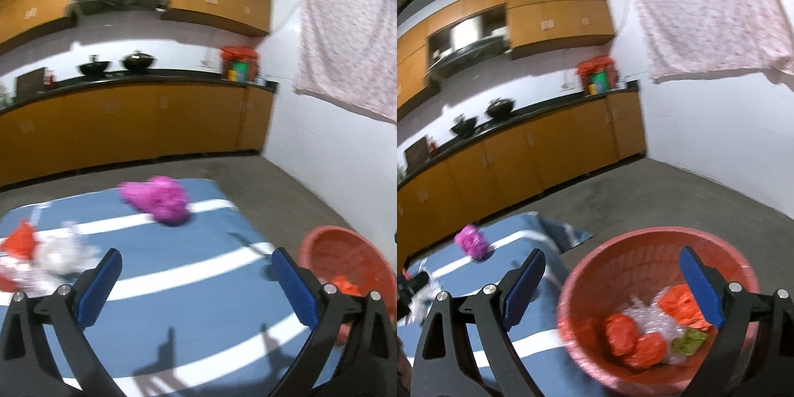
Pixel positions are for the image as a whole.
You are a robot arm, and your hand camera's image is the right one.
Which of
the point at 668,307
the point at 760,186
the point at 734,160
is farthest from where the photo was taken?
the point at 734,160

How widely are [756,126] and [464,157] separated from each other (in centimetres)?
214.6

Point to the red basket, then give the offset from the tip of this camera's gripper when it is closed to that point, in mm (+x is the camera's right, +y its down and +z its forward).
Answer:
(613, 263), offset (19, 81, 202)

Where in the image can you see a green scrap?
(688, 339)

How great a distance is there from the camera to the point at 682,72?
1.063 metres

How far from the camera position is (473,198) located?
4.753 ft

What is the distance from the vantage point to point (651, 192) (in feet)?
4.544

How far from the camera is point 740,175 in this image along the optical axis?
3.372 feet

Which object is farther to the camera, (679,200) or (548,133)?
(548,133)

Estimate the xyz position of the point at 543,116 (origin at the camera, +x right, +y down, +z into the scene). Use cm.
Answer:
(-45.4, -68.5, 144.6)

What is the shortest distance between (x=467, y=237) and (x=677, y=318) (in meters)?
0.450

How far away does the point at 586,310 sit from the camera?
0.258 meters

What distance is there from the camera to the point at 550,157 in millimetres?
1616

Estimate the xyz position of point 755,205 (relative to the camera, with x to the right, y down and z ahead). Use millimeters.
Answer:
(1065, 48, 923)

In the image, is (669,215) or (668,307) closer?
(668,307)

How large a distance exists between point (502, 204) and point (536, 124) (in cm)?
78.0

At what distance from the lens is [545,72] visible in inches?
68.11

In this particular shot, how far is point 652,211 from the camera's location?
1.186m

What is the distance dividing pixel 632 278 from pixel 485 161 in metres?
1.520
